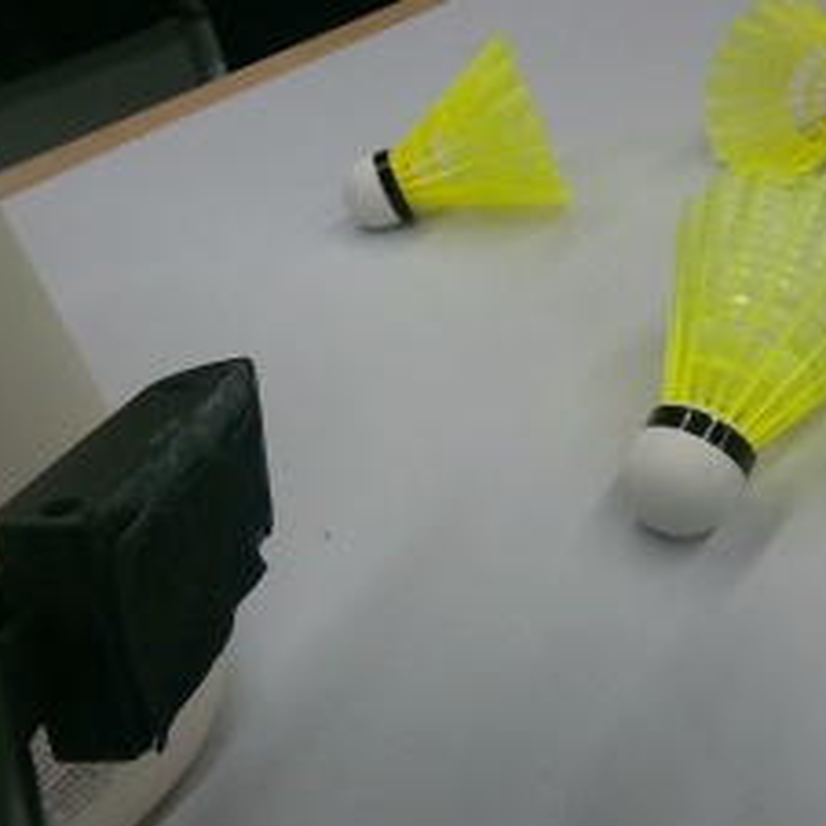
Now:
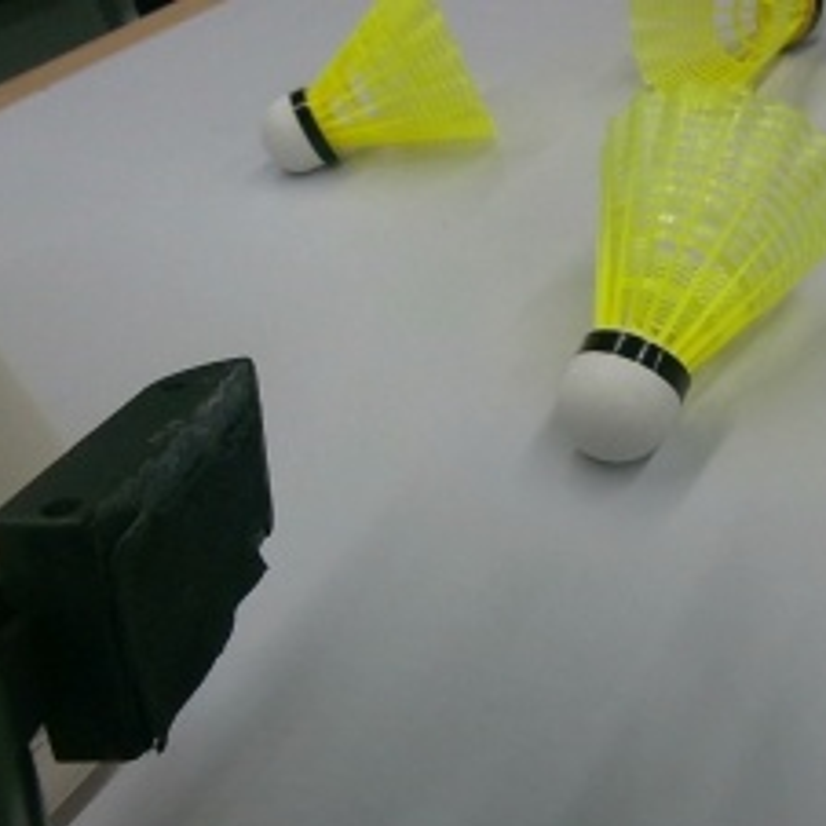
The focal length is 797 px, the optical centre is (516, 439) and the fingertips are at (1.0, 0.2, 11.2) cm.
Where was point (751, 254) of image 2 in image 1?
[822, 339]
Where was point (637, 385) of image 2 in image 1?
[703, 462]
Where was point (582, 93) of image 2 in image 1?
[655, 162]
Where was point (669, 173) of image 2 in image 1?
[745, 256]
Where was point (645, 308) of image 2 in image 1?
[714, 386]
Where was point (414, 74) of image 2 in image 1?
[495, 142]
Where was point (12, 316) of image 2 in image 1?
[104, 349]
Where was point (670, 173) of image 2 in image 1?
[746, 256]
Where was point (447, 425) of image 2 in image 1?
[509, 488]
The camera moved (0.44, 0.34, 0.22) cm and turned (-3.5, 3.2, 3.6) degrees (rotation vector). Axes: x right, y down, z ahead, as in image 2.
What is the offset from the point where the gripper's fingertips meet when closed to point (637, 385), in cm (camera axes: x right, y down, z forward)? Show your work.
In image 1: (703, 462)
Lens distortion: small
With the camera's turn undone = (703, 462) rotated by (3.5, -3.2, -3.6) degrees = (656, 403)
Shift in x = 656 − 637 = 19 px
Pixels from centre = 656 − 516 = 140 px
Depth = (focal length × move right − pixels from centre × move ahead) ÷ shift = (797 × 0.44 − 140 × 0.22) ÷ 19 = (350.68 − 30.8) ÷ 19 = 319.88 ÷ 19 = 16.8 cm
Right of the camera = (x − centre x) × depth ÷ focal length = (637 − 516) × 16.8 ÷ 797 = 2.6 cm
Down from the camera = (y − centre y) × depth ÷ focal length = (385 − 439) × 16.8 ÷ 797 = -1.1 cm
From the fingertips = (right, down, depth) − fingertips = (2.6, -1.1, 16.8) − (1.0, 0.2, 11.2) = (1.6, -1.3, 5.6) cm
Between the fingers? no
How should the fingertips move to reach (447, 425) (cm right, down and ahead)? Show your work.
In image 1: (509, 488)
Lens distortion: small
With the camera's turn undone = (509, 488) rotated by (3.5, -3.2, -3.6) degrees = (466, 441)
Shift in x = 466 − 447 = 19 px
Pixels from centre = 466 − 516 = -50 px
Depth = (focal length × move right − pixels from centre × move ahead) ÷ shift = (797 × 0.44 − (-50) × 0.22) ÷ 19 = (350.68 − (-11)) ÷ 19 = 361.68 ÷ 19 = 19.0 cm
Right of the camera = (x − centre x) × depth ÷ focal length = (447 − 516) × 19.0 ÷ 797 = -1.6 cm
Down from the camera = (y − centre y) × depth ÷ focal length = (425 − 439) × 19.0 ÷ 797 = -0.3 cm
From the fingertips = (right, down, depth) − fingertips = (-1.6, -0.3, 19.0) − (1.0, 0.2, 11.2) = (-2.6, -0.5, 7.8) cm
Between the fingers? no
